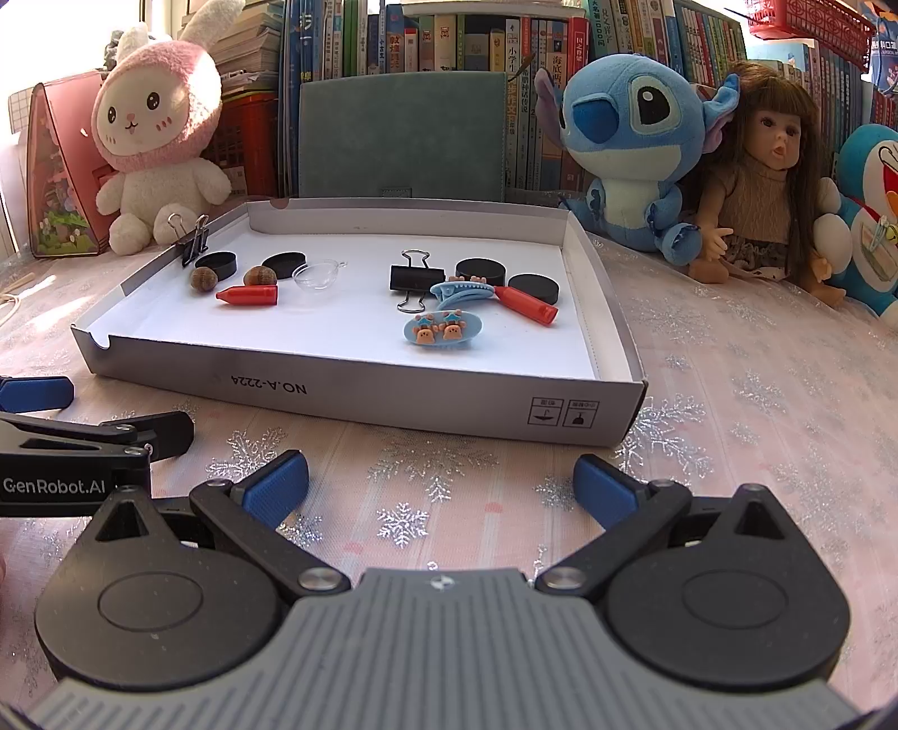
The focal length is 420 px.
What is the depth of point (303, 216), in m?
0.350
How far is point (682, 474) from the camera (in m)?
0.153
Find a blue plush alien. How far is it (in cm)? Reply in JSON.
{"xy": [631, 120], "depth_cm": 27.0}
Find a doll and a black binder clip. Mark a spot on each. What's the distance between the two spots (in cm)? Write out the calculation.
Doll: at (762, 191), depth: about 29.5 cm
Black binder clip: at (413, 279), depth: about 25.1 cm
Offset in the image plane: about 34.7 cm
Depth offset = 29.5 - 25.1 = 4.4 cm
Distance = sqrt(offset in the image plane^2 + depth offset^2) = sqrt(34.7^2 + 4.4^2) = 35.0 cm
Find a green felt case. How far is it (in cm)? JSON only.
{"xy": [425, 132], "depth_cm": 36.4}
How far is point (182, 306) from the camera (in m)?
0.252
